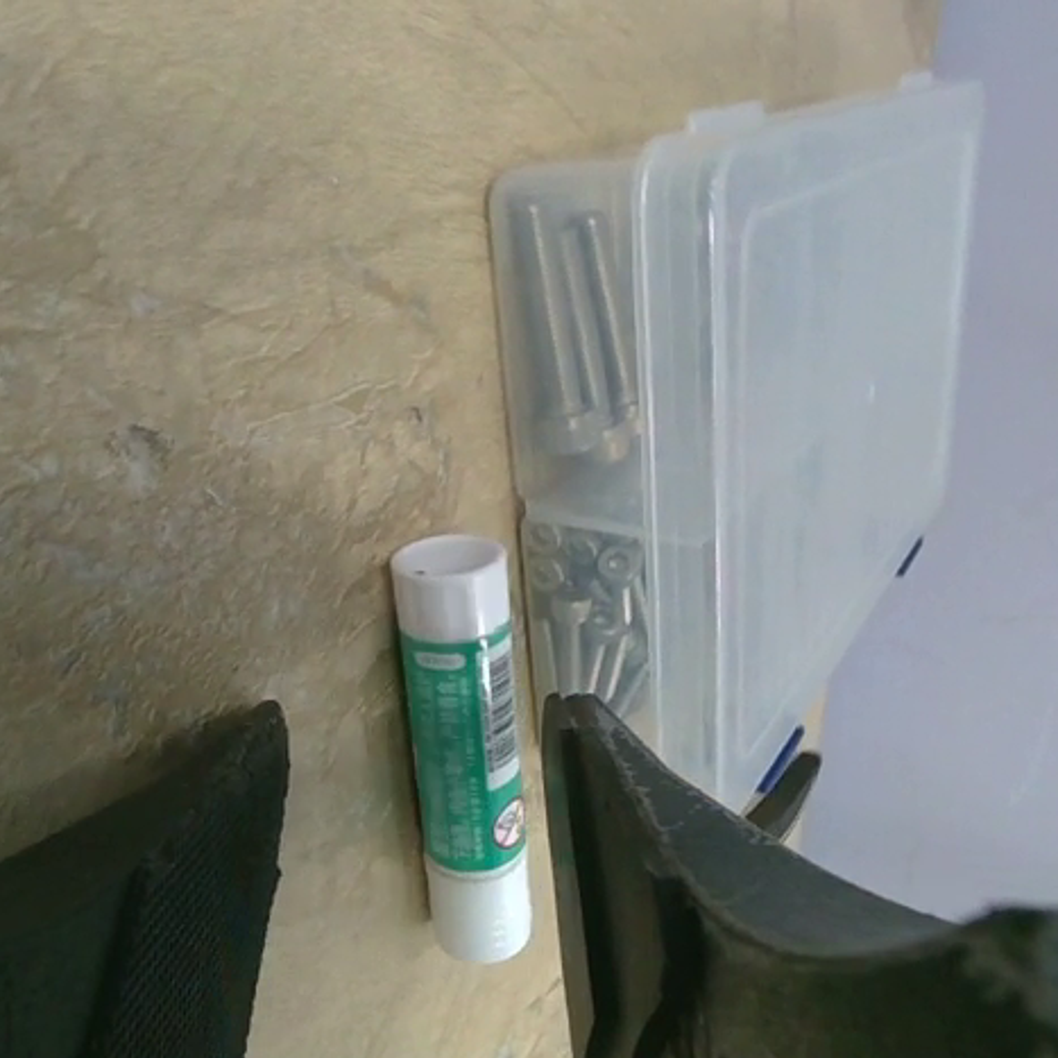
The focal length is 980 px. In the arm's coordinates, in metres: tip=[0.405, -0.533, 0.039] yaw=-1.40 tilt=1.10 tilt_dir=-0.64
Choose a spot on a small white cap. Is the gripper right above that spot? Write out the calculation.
Small white cap: at (483, 907)
Spot straight below the gripper: (327, 685)
Gap right in the image ≈ 0.026 m
Gap up in the image ≈ -0.046 m
Image right, in the arm's axes = (cos(yaw), sin(yaw)) = (cos(-1.40), sin(-1.40)) = (0.170, -0.985)
Image up, in the arm's axes = (-sin(yaw), cos(yaw)) = (0.985, 0.170)
Move = gap right × image right + gap up × image up = 0.026 × (0.170, -0.985) + (-0.046) × (0.985, 0.170) = (-0.041, -0.033) m
Target = tip + move = (0.405, -0.533) + (-0.041, -0.033) = (0.364, -0.566) m
Length of the move = √((-0.041)² + (-0.033)²) = 0.053 m
Lined up (within 0.02 m)? 0.053 ≥ 0.02, so no
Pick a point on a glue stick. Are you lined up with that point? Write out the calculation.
Glue stick: at (449, 567)
Spot straight below the gripper: (327, 685)
Gap right in the image ≈ 0.015 m
Gap up in the image ≈ 0.020 m
Image right, in the arm's axes = (cos(yaw), sin(yaw)) = (cos(-1.40), sin(-1.40)) = (0.170, -0.985)
Image up, in the arm's axes = (-sin(yaw), cos(yaw)) = (0.985, 0.170)
Move = gap right × image right + gap up × image up = 0.015 × (0.170, -0.985) + 0.020 × (0.985, 0.170) = (0.022, -0.011) m
Target = tip + move = (0.405, -0.533) + (0.022, -0.011) = (0.427, -0.544) m
Length of the move = √(0.022² + (-0.011)²) = 0.025 m
Lined up (within 0.02 m)? 0.025 ≥ 0.02, so no
